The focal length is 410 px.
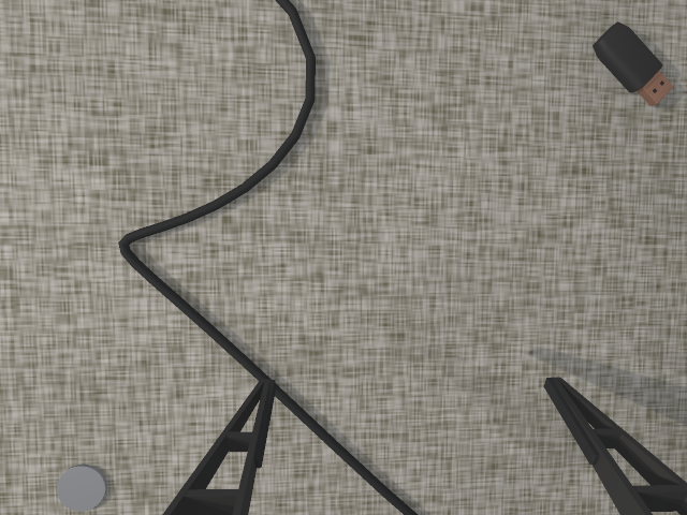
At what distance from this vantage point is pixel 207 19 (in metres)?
0.19

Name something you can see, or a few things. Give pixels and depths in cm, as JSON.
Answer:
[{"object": "plug", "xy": [632, 63], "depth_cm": 20.0}, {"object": "coin", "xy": [82, 487], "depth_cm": 20.1}]

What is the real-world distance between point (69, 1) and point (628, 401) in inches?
13.49

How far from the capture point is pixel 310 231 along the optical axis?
0.20 m

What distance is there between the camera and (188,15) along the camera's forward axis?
0.19 m

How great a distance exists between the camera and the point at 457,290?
21.1 cm

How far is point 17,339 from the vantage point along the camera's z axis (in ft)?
0.65

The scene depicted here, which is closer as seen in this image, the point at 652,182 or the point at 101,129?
the point at 101,129

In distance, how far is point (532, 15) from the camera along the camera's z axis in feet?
0.67

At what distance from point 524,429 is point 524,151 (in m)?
0.14

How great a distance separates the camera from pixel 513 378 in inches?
8.49

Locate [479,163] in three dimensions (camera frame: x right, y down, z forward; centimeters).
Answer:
(6.8, -4.7, 20.7)

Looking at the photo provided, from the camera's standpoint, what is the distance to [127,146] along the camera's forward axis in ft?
0.64

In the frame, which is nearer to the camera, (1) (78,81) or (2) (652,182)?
(1) (78,81)

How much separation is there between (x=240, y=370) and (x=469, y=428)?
0.12 meters

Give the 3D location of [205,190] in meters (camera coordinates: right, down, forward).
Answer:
(-0.067, -0.032, 0.199)

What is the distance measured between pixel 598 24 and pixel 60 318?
303mm
